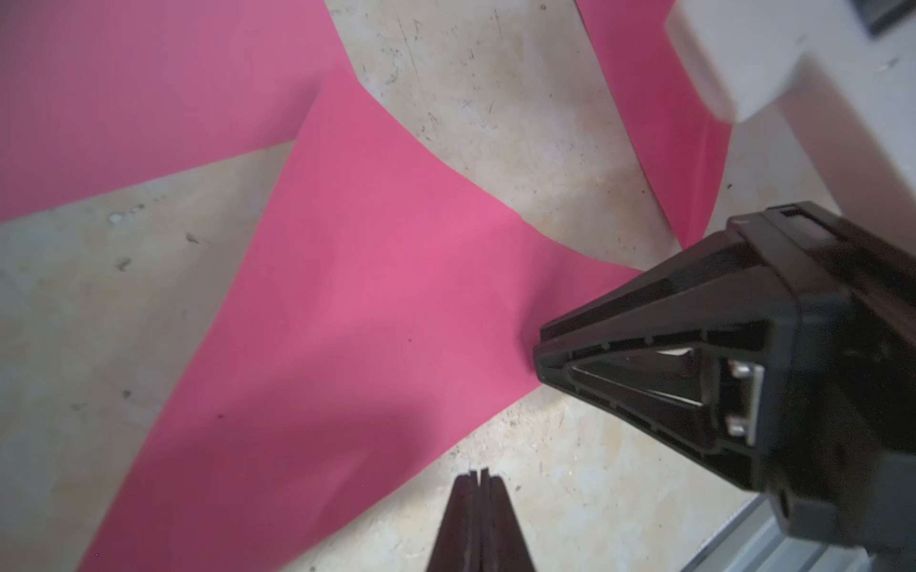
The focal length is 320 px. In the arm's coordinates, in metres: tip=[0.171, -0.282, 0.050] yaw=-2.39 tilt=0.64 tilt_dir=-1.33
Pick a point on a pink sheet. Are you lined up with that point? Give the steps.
Pink sheet: at (399, 287)
Spot straight below the gripper: (434, 437)
Error right in the picture ≈ -0.016 m
Error up in the picture ≈ 0.056 m
Picture right, in the arm's axes = (cos(yaw), sin(yaw)) = (cos(-2.39), sin(-2.39)) = (-0.731, -0.683)
Picture up, in the arm's axes = (-sin(yaw), cos(yaw)) = (0.683, -0.731)
Move = error right × picture right + error up × picture up = -0.016 × (-0.731, -0.683) + 0.056 × (0.683, -0.731) = (0.050, -0.030) m
Target = tip + move = (0.171, -0.282) + (0.050, -0.030) = (0.221, -0.312) m
Length of the move = √(0.050² + (-0.030)²) = 0.058 m
Lined up (within 0.02 m)? 0.058 ≥ 0.02, so no
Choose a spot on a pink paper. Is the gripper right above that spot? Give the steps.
Pink paper: at (144, 90)
Spot straight below the gripper: (434, 437)
Error right in the picture ≈ -0.098 m
Error up in the picture ≈ 0.113 m
Picture right, in the arm's axes = (cos(yaw), sin(yaw)) = (cos(-2.39), sin(-2.39)) = (-0.731, -0.683)
Picture up, in the arm's axes = (-sin(yaw), cos(yaw)) = (0.683, -0.731)
Move = error right × picture right + error up × picture up = -0.098 × (-0.731, -0.683) + 0.113 × (0.683, -0.731) = (0.149, -0.016) m
Target = tip + move = (0.171, -0.282) + (0.149, -0.016) = (0.320, -0.298) m
Length of the move = √(0.149² + (-0.016)²) = 0.150 m
Lined up (within 0.02 m)? 0.150 ≥ 0.02, so no
